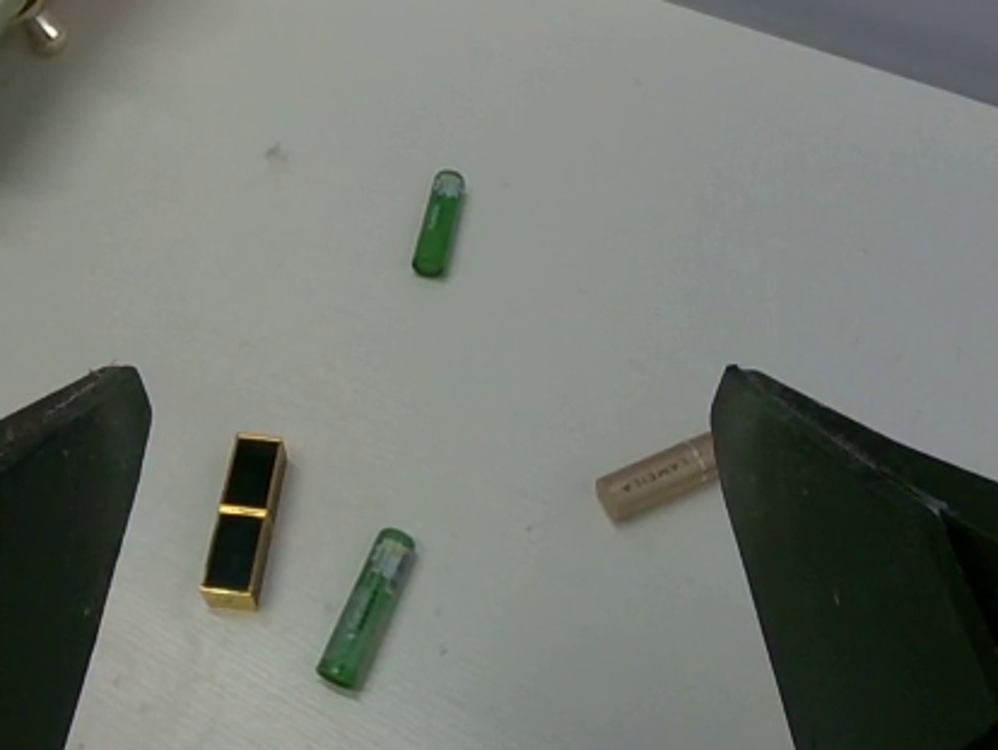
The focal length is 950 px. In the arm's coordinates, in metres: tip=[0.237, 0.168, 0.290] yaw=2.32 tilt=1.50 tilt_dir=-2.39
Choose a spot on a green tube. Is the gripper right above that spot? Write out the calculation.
Green tube: pixel (374, 596)
Where the gripper would land: (408, 741)
Offset right in the image ≈ -0.015 m
Offset up in the image ≈ 0.054 m
Image right, in the arm's axes = (cos(yaw), sin(yaw)) = (cos(2.32), sin(2.32)) = (-0.681, 0.732)
Image up, in the arm's axes = (-sin(yaw), cos(yaw)) = (-0.732, -0.681)
Move = offset right × image right + offset up × image up = -0.015 × (-0.681, 0.732) + 0.054 × (-0.732, -0.681) = (-0.029, -0.048) m
Goal = tip + move = (0.237, 0.168) + (-0.029, -0.048) = (0.208, 0.120) m
Distance to move = √((-0.029)² + (-0.048)²) = 0.056 m
Lined up (within 0.02 m)? 0.056 ≥ 0.02, so no
